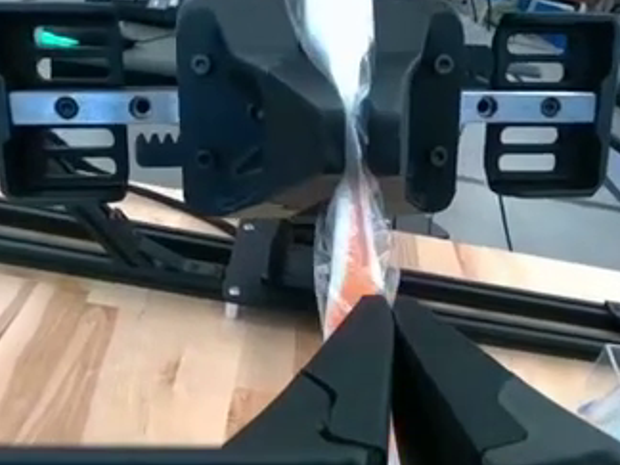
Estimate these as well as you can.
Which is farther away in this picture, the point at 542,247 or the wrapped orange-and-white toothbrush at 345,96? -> the point at 542,247
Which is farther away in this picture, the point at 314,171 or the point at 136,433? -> the point at 136,433
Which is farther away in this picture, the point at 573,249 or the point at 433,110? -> the point at 573,249
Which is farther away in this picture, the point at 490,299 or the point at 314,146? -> the point at 490,299
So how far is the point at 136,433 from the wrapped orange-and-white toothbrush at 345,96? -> 36.2 cm
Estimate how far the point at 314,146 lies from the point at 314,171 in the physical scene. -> 0.5 cm
